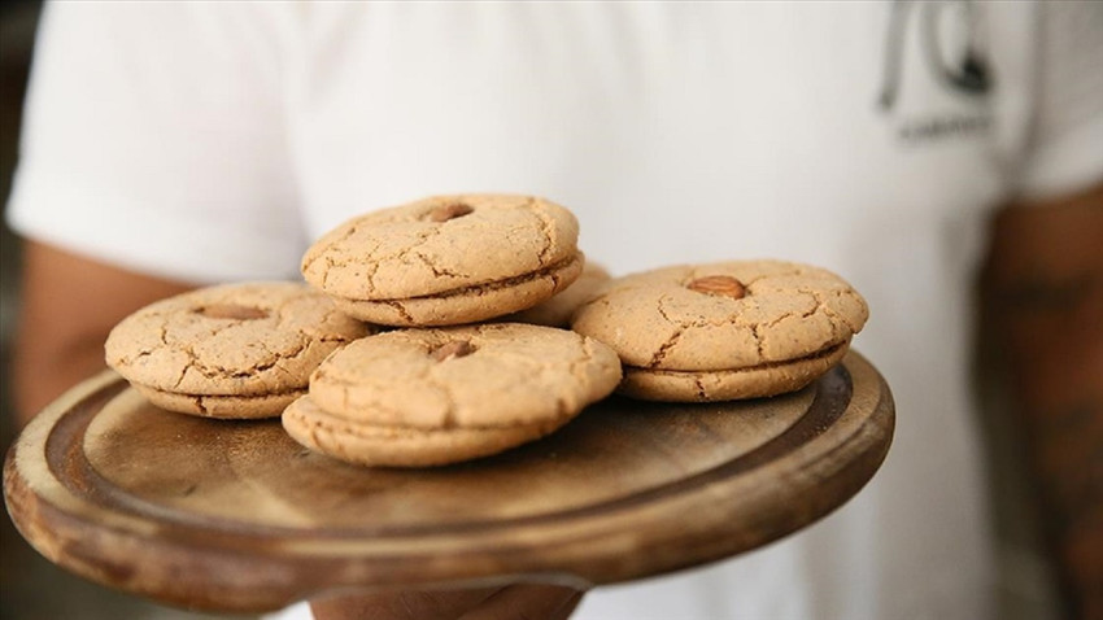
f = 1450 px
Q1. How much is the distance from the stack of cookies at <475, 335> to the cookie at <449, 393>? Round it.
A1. 4 centimetres.

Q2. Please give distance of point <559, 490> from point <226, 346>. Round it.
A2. 12 centimetres.

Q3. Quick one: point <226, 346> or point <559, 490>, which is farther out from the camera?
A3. Point <226, 346>.

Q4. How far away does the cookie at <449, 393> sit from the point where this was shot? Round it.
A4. 40 centimetres.

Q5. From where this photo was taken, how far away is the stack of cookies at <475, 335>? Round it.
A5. 43 centimetres.

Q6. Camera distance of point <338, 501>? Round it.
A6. 39 centimetres.

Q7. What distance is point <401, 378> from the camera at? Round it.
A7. 40 centimetres.

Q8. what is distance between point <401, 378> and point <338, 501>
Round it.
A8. 4 centimetres.

